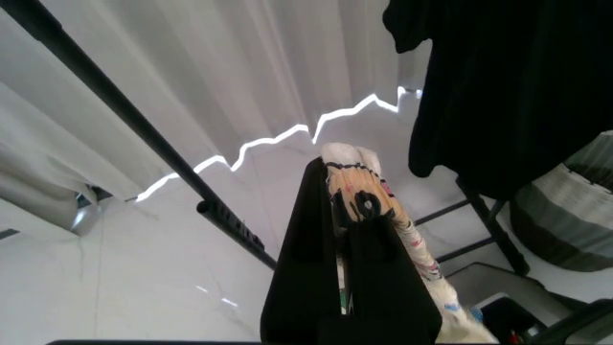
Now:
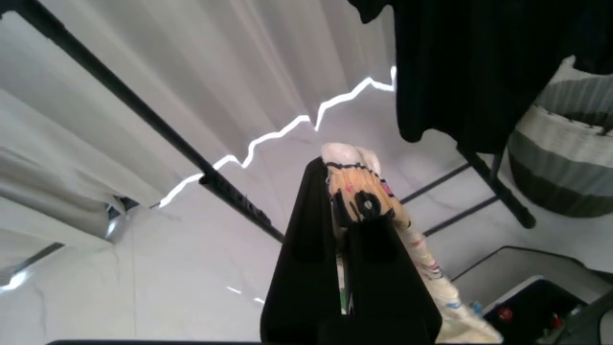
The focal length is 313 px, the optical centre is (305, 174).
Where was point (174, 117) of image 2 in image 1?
[165, 111]
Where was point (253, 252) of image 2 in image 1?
[233, 264]
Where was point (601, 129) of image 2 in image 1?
out of view
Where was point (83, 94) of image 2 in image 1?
[66, 74]
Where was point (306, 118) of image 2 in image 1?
[305, 128]
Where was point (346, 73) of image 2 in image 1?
[352, 87]
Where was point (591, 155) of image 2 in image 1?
[603, 218]
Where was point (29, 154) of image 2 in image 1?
out of view
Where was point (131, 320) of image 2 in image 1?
[91, 324]
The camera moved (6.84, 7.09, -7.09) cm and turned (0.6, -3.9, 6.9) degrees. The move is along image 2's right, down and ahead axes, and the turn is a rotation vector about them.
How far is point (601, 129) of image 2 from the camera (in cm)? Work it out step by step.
Same point in image 1: out of view, so can't triangulate
Estimated depth: about 67.7 cm
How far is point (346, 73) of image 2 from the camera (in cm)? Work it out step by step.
Same point in image 1: (352, 87)
Lens distortion: small
With the camera's turn undone = (352, 87) rotated by (-0.6, 3.9, -6.9) degrees = (363, 83)
Disparity in x = 363 - 346 = 17 px
Pixels from centre = 363 - 305 = 58 px
Depth = (focal length * move right - pixels from centre * move ahead) / disparity = (313 * 6.84 - 58 * (-7.09)) / 17 = (2140.92 - (-411.22)) / 17 = 2552.14 / 17 = 150.1 cm
